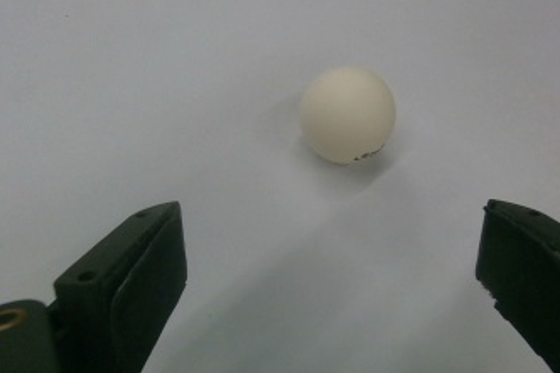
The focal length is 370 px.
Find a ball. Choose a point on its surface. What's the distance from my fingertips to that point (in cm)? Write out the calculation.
Where the fingertips would meet: at (326, 222), depth ≈ 11.4 cm
Ball: at (348, 113), depth ≈ 13.9 cm
Ahead = object depth - fingertip depth = 13.9 - 11.4 = 2.5 cm
Right of the fingertips ≈ 1.0 cm
Down from the fingertips ≈ -3.9 cm
Distance = √(ahead² + right² + down²) = √(2.5² + 1.0² + (-3.9)²) = 4.7 cm
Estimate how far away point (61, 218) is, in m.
0.145
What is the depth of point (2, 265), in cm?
13.5
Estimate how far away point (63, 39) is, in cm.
19.6
